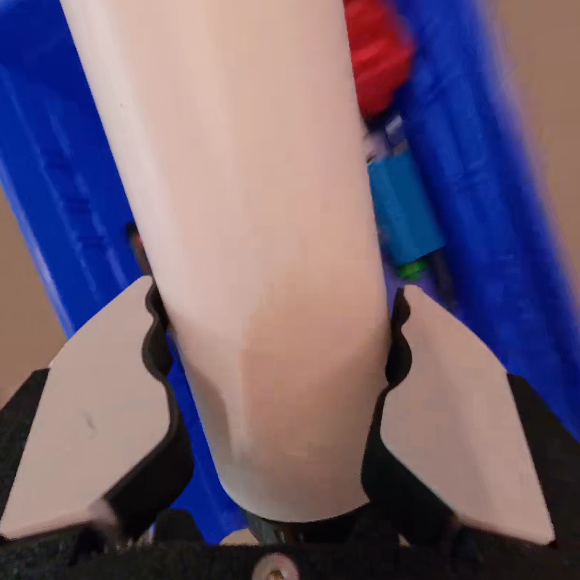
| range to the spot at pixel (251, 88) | 8.4 centimetres |
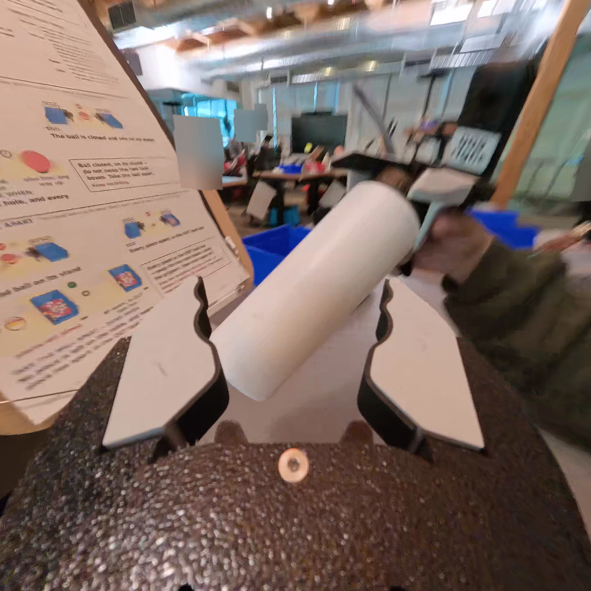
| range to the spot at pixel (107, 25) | 411.9 centimetres |
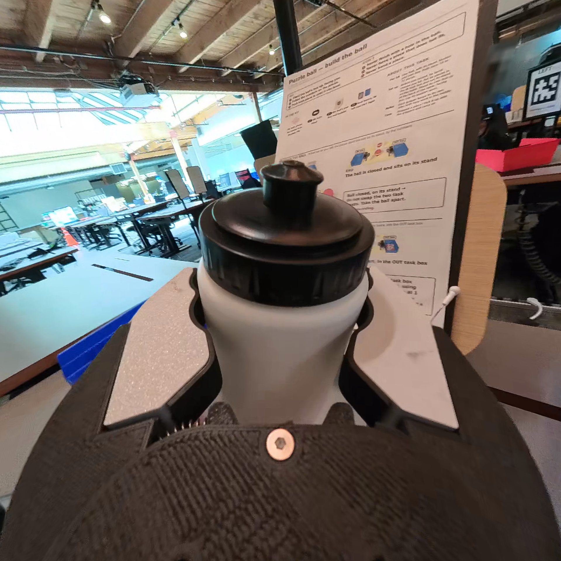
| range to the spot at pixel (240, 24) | 449.6 centimetres |
